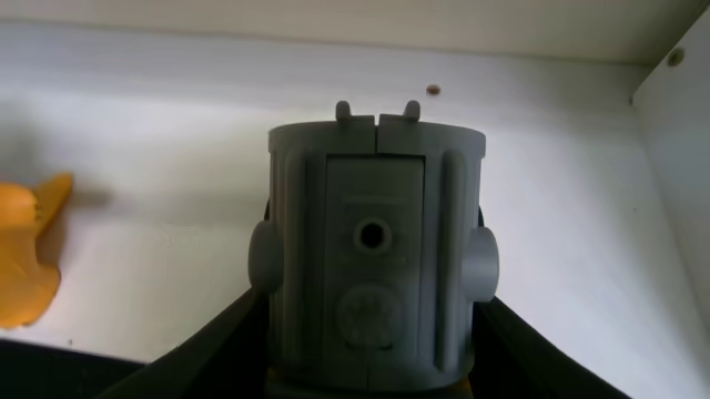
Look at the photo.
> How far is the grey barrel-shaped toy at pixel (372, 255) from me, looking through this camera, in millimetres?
66 mm
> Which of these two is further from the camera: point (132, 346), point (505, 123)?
point (505, 123)
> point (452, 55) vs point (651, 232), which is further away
point (452, 55)
